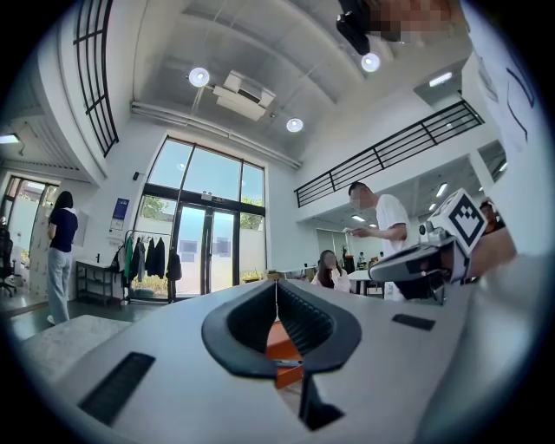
Tell me the distance between the surface at (184, 282) and the surface at (202, 216). (in metres) No need to be exact. Somewhere around 1.7 metres.
Less than 8.8 metres from the camera: is that where the surface at (284, 123) is? yes
Tell me the distance from the viewpoint to the surface at (173, 264). (in metres) No need to be exact. I'd estimate 2.1 metres.
What's the z-distance of the surface at (184, 282) from the camera? (in metres) No need to be exact. 2.4 metres.
The surface at (226, 211) is how far from the surface at (257, 238)? (in metres) No need to be exact. About 1.2 metres, straight-line.
